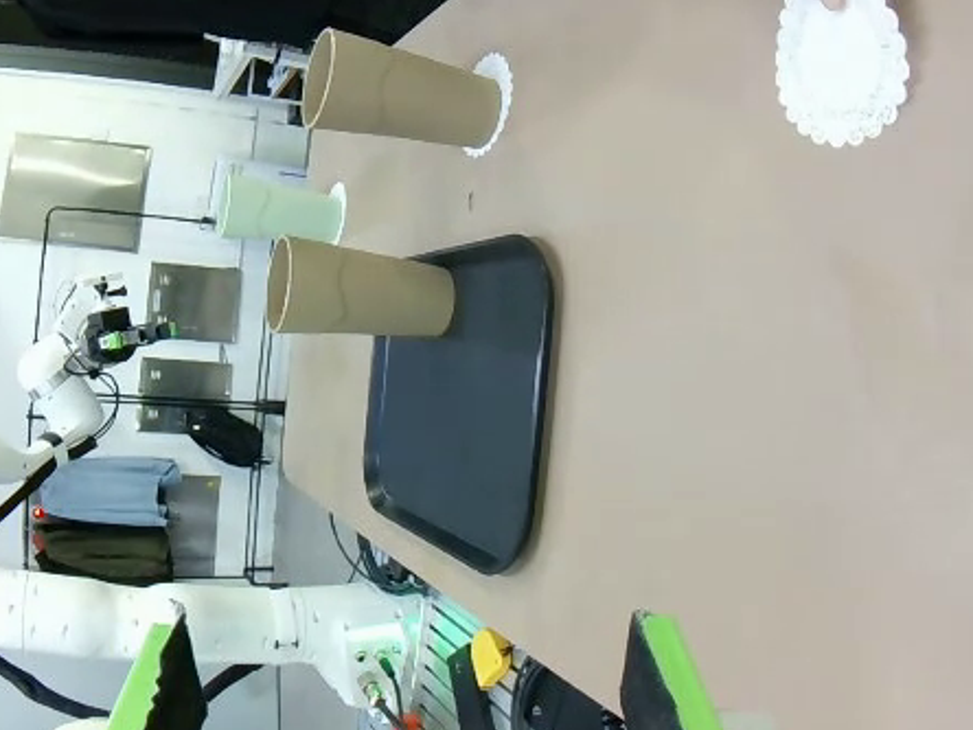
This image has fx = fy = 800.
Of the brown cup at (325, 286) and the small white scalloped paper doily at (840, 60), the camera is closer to the small white scalloped paper doily.
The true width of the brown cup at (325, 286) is 6.8 cm.
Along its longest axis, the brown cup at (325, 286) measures 16.7 cm.
